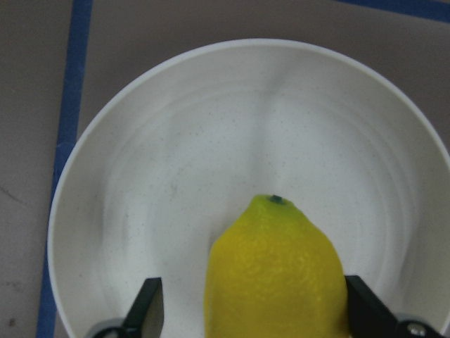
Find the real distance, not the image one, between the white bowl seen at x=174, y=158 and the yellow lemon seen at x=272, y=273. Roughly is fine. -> 80 millimeters.
